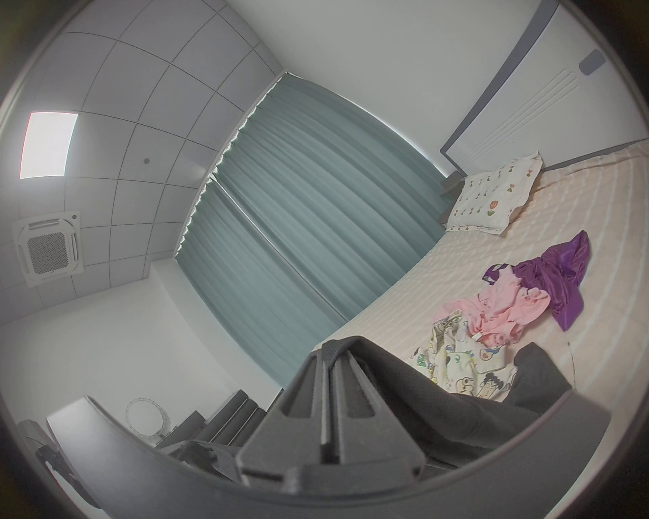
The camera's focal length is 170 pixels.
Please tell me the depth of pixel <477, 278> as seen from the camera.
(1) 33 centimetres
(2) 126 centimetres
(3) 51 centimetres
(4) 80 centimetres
3
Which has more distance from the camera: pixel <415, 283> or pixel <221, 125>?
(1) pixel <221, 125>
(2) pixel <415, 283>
1
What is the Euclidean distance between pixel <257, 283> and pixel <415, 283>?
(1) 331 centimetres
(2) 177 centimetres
2
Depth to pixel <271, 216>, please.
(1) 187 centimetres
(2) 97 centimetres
1
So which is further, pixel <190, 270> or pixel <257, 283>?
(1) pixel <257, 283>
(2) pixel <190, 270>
2
